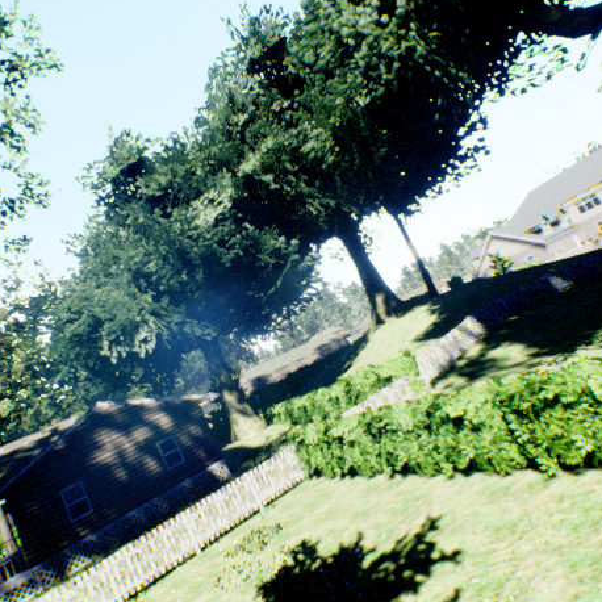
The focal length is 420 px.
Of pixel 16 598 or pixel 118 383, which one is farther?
pixel 118 383

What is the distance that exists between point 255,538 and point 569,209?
66.4 meters

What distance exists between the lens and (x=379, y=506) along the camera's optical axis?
10.5 metres

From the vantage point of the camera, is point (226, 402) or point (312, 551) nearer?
point (312, 551)

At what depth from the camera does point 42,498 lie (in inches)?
732

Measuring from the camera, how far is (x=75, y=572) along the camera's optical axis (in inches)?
700

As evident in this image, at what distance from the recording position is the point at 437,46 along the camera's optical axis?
1501 centimetres

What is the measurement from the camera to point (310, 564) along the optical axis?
29.7 feet

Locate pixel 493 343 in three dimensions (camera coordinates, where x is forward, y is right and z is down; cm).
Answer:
(2264, 973, 223)

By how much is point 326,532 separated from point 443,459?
3369 mm

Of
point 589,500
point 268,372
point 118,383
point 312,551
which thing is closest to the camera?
point 589,500

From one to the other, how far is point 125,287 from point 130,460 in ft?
40.7

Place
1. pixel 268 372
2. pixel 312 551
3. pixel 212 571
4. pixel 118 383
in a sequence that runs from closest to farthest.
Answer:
pixel 312 551 → pixel 212 571 → pixel 118 383 → pixel 268 372

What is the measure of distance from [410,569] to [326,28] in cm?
1991

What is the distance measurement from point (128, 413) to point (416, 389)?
14.9 m

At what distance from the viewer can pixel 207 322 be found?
30.1 metres

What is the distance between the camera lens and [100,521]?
1946 cm

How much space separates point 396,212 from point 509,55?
1318 centimetres

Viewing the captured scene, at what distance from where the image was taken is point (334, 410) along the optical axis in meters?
25.8

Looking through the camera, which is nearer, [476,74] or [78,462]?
[476,74]

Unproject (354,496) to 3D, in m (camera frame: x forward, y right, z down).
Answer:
(11.98, 1.44, 5.53)

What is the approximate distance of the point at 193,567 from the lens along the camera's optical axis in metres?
12.1

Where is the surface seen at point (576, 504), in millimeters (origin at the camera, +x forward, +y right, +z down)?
(7278, 4439, 3326)
